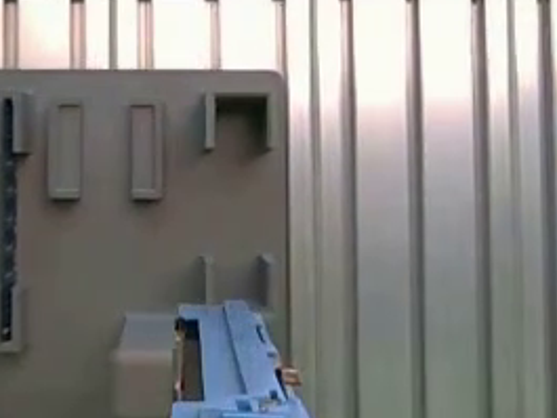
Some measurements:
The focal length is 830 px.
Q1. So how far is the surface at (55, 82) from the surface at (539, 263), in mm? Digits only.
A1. 304

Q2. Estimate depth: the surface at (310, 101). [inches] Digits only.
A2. 19.5

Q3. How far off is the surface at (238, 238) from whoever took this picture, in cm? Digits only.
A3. 48.4

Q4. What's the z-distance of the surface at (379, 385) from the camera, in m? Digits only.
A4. 0.507

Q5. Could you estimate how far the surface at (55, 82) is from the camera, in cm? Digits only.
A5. 46.6

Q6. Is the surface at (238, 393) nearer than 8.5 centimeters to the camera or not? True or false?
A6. false

